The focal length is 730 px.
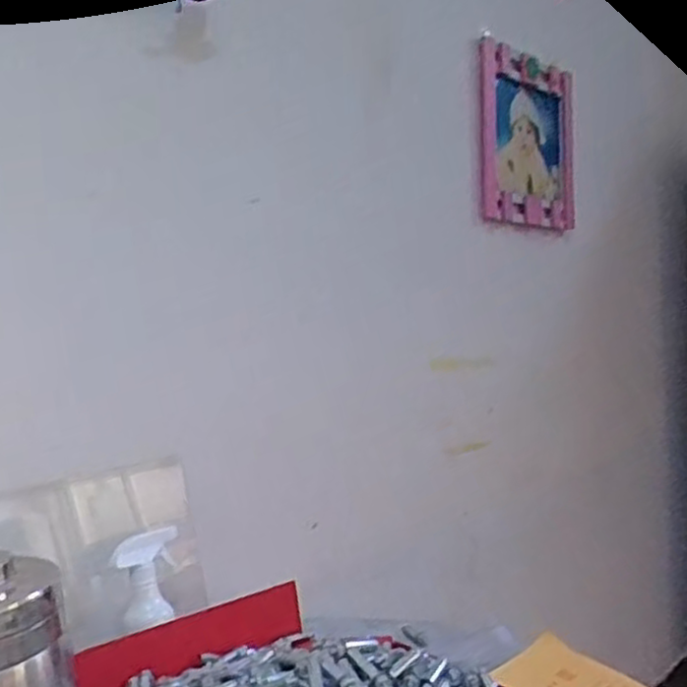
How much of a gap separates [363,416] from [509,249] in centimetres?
49.6

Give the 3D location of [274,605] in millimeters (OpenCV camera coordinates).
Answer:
(-92, 349, 968)

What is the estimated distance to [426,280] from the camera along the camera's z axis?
1.458m

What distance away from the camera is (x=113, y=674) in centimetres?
86.6

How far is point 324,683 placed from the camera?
0.614 meters

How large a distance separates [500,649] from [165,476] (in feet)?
1.612

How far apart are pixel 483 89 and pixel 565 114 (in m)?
0.244

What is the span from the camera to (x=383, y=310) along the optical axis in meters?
1.408

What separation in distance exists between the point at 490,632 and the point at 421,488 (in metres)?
0.379

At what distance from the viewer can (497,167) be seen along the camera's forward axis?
147.7 cm

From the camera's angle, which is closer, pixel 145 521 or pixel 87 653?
pixel 87 653

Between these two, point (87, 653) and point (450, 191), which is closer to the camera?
point (87, 653)

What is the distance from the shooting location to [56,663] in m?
0.679

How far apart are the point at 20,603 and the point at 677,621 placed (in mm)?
1999

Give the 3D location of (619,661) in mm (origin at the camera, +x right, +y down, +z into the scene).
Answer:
(914, 1054, 2409)

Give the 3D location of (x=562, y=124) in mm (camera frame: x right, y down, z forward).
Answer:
(475, -475, 1577)

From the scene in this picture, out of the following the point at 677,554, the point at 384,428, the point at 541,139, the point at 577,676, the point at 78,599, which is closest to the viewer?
the point at 577,676

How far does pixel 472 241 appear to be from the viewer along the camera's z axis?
1.465 meters

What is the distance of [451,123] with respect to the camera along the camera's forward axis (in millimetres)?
1398

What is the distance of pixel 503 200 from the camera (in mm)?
1471

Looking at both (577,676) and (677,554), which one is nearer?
(577,676)

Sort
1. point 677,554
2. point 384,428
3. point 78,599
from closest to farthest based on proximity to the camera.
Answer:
point 78,599
point 384,428
point 677,554

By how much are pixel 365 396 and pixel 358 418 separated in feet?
0.149
